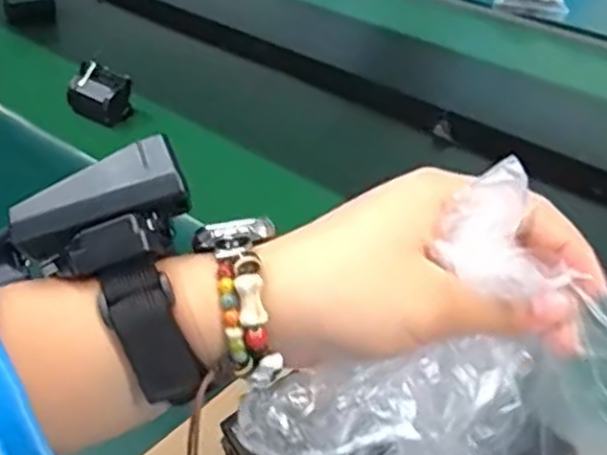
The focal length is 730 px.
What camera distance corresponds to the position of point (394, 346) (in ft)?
0.905

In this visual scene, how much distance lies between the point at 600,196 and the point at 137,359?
561mm

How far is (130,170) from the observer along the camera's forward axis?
0.273m

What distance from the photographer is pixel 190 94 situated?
3.234 feet

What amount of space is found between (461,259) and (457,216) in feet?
0.049

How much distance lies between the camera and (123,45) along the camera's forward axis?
0.974m

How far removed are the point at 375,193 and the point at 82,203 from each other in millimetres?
111

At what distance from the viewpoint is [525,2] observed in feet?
3.495

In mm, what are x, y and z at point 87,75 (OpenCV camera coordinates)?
(-233, -164, 764)

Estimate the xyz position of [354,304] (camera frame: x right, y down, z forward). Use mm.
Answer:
(16, 28, 270)

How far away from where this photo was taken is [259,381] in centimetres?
27.9

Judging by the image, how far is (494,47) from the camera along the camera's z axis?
3.611 feet

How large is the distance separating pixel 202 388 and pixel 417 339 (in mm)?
79

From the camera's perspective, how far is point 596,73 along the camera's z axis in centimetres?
104.7

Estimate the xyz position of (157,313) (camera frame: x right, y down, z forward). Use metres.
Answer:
(-0.054, 0.031, 0.260)

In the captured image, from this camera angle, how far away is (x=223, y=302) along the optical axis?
262 mm

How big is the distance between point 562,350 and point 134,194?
165mm

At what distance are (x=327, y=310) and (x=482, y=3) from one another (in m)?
0.917
